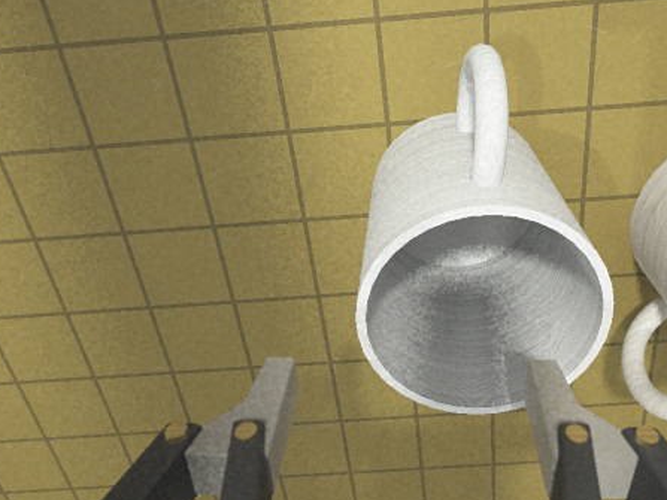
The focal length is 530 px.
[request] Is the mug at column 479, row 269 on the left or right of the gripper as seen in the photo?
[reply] Pretty sure it's right.
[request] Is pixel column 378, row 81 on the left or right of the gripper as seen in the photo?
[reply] Pretty sure it's left.
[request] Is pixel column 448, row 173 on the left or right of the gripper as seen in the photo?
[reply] Pretty sure it's right.
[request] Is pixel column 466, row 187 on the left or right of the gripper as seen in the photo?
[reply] Pretty sure it's right.
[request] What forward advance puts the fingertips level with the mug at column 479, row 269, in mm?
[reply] The mug at column 479, row 269 is 110 mm ahead.
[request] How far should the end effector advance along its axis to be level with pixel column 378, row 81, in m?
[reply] Something like 0.12 m.
